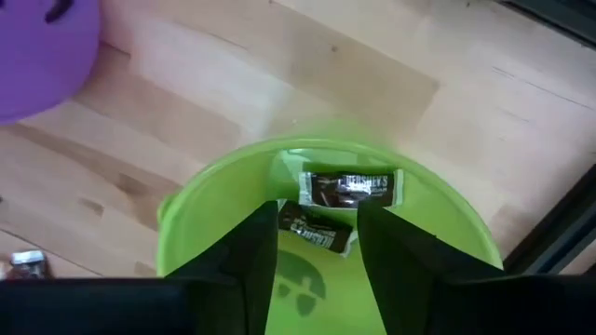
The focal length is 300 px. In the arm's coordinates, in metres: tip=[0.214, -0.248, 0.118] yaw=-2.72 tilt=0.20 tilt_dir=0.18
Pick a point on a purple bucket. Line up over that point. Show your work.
Purple bucket: at (48, 27)
Spot straight below the gripper: (344, 142)
Gap right in the picture ≈ -0.157 m
Gap up in the picture ≈ 0.071 m
Picture right, in the arm's axes = (cos(yaw), sin(yaw)) = (cos(-2.72), sin(-2.72)) = (-0.912, -0.409)
Picture up, in the arm's axes = (-sin(yaw), cos(yaw)) = (0.409, -0.912)
Move = gap right * picture right + gap up * picture up = -0.157 * (-0.912, -0.409) + 0.071 * (0.409, -0.912) = (0.172, -0.001) m
New position = tip + move = (0.214, -0.248) + (0.172, -0.001) = (0.386, -0.249) m
Distance to move = sqrt(0.172^2 + (-0.001)^2) = 0.172 m
Lined up before moving (within 0.02 m)? 0.172 >= 0.02, so no
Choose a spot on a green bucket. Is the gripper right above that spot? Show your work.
Green bucket: at (323, 303)
Spot straight below the gripper: (344, 142)
Gap right in the picture ≈ -0.005 m
Gap up in the picture ≈ -0.104 m
Picture right, in the arm's axes = (cos(yaw), sin(yaw)) = (cos(-2.72), sin(-2.72)) = (-0.912, -0.409)
Picture up, in the arm's axes = (-sin(yaw), cos(yaw)) = (0.409, -0.912)
Move = gap right * picture right + gap up * picture up = -0.005 * (-0.912, -0.409) + (-0.104) * (0.409, -0.912) = (-0.038, 0.097) m
New position = tip + move = (0.214, -0.248) + (-0.038, 0.097) = (0.176, -0.151) m
Distance to move = sqrt((-0.038)^2 + 0.097^2) = 0.104 m
Lined up (within 0.02 m)? 0.104 >= 0.02, so no
